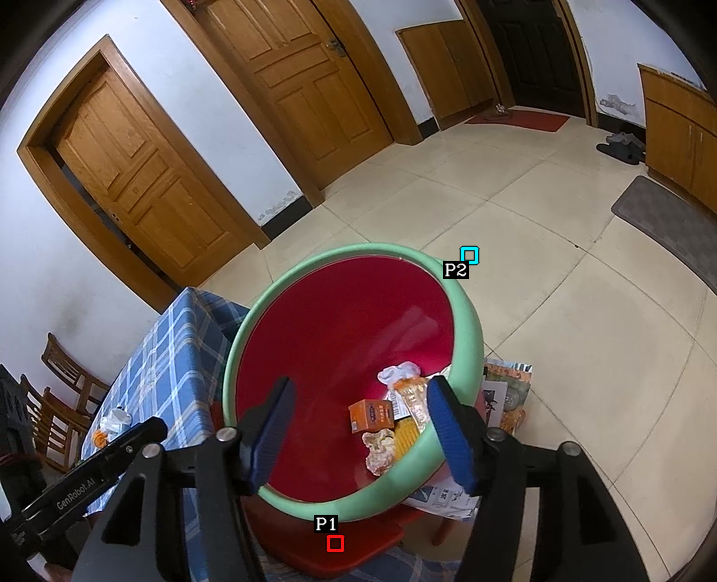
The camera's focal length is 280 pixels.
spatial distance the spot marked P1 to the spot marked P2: 92.4 centimeters
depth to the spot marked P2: 90.5 centimeters
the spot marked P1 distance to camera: 19.1 centimeters
